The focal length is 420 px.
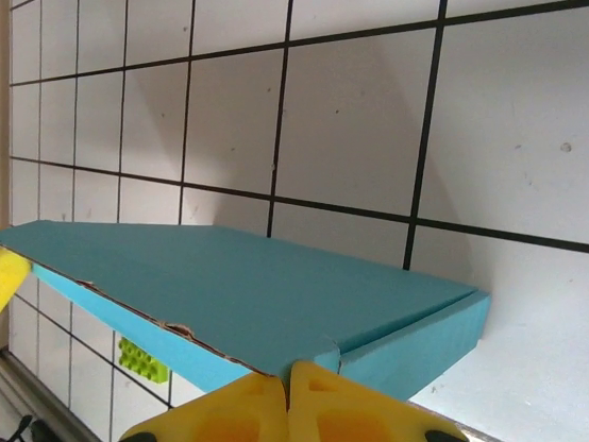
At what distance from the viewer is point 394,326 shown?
131 millimetres

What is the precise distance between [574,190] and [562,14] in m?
0.07

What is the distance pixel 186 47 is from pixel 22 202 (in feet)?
1.27

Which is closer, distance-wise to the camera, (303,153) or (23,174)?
(303,153)

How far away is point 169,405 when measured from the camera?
1.208ft

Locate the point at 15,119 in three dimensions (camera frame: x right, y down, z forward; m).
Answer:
(-0.391, -0.142, 0.573)

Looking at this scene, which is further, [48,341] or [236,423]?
[48,341]

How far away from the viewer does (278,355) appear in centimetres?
9.2

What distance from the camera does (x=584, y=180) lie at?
0.18 m

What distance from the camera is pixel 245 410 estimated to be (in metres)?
0.07

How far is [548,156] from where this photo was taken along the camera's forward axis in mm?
188

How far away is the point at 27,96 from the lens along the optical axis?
1.780 feet

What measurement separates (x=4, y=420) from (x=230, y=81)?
2.254ft

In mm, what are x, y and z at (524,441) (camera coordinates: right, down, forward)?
(108, 103, 195)

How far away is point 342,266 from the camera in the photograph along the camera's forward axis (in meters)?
0.21

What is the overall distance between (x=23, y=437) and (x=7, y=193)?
367 mm

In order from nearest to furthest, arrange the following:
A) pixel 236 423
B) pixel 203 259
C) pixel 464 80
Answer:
pixel 236 423, pixel 203 259, pixel 464 80

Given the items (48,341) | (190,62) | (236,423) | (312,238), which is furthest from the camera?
(48,341)

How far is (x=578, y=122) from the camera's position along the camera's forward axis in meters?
0.18

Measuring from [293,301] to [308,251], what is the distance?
0.362 ft

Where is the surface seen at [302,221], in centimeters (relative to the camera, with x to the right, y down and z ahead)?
(0.5, 0.0, 27.2)

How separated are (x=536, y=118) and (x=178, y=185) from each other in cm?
26.1
